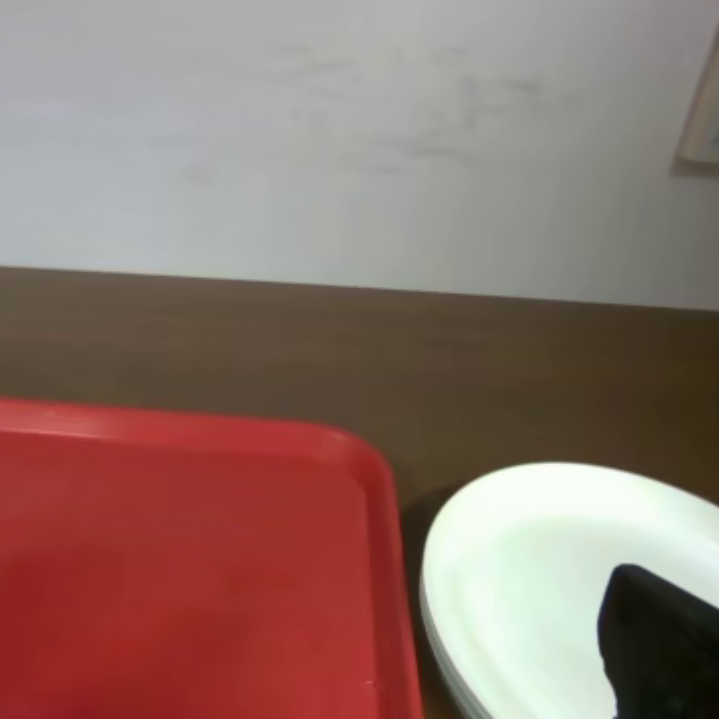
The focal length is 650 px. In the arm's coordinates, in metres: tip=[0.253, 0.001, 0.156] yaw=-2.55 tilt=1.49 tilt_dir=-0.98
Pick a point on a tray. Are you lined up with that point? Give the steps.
Tray: at (14, 522)
Spot straight below the gripper: below the image
Error right in the image ~ -0.134 m
Error up in the image ~ 0.181 m
Image right, in the arm's axes = (cos(yaw), sin(yaw)) = (cos(-2.55), sin(-2.55)) = (-0.830, -0.558)
Image up, in the arm's axes = (-sin(yaw), cos(yaw)) = (0.558, -0.830)
Move = error right * image right + error up * image up = -0.134 * (-0.830, -0.558) + 0.181 * (0.558, -0.830) = (0.212, -0.075) m
Target = tip + move = (0.253, 0.001) + (0.212, -0.075) = (0.465, -0.074) m
Distance to move = sqrt(0.212**2 + (-0.075)**2) = 0.225 m
Lined up (within 0.02 m)? 0.225 >= 0.02, so no
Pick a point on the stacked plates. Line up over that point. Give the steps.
Stacked plates: at (594, 560)
Spot straight below the gripper: below the image
Error right in the image ~ 0.161 m
Error up in the image ~ 0.169 m
Image right, in the arm's axes = (cos(yaw), sin(yaw)) = (cos(-2.55), sin(-2.55)) = (-0.830, -0.558)
Image up, in the arm's axes = (-sin(yaw), cos(yaw)) = (0.558, -0.830)
Move = error right * image right + error up * image up = 0.161 * (-0.830, -0.558) + 0.169 * (0.558, -0.830) = (-0.039, -0.230) m
Target = tip + move = (0.253, 0.001) + (-0.039, -0.230) = (0.214, -0.229) m
Distance to move = sqrt((-0.039)**2 + (-0.230)**2) = 0.233 m
Lined up already (within 0.02 m)? 0.233 >= 0.02, so no
